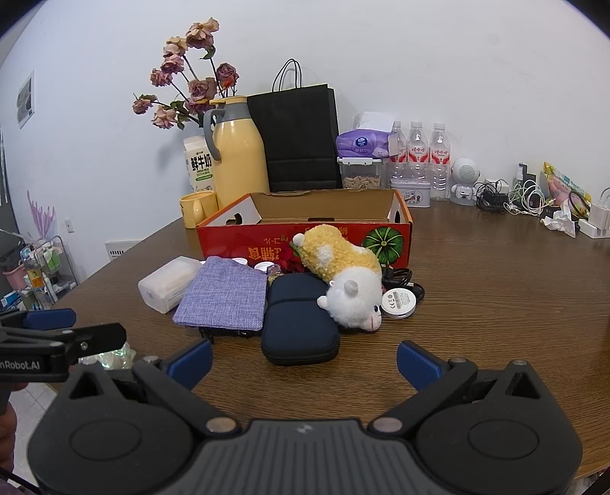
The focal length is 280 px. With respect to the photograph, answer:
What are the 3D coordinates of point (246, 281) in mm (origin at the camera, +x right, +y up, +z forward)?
(-74, -8, 343)

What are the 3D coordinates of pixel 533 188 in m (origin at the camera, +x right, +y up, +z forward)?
(0.647, 0.247, 0.588)

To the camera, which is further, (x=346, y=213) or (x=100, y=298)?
(x=346, y=213)

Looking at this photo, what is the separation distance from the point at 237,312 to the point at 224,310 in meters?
0.015

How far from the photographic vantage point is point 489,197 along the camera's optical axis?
25.97 inches

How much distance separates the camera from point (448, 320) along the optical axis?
286mm

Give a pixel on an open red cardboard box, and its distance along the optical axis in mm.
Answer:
(274,240), 410 mm

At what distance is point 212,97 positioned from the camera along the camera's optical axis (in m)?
0.619

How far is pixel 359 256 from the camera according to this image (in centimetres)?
31.3

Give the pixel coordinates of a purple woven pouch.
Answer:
(225,293)

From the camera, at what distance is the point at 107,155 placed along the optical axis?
0.983m

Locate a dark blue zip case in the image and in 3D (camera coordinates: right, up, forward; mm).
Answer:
(301, 324), at (-4, -47, 267)

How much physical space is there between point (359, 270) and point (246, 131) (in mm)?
506

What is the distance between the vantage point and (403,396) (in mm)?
210

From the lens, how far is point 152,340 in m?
0.297

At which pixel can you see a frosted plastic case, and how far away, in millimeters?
(168, 286), 343 millimeters

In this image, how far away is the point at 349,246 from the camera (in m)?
0.318

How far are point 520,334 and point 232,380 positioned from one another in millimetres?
308

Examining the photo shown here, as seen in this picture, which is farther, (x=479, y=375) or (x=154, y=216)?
(x=154, y=216)

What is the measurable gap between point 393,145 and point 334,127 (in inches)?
6.35

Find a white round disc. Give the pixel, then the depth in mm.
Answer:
[398,303], 303 mm

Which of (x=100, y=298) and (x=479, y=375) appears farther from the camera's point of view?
(x=100, y=298)
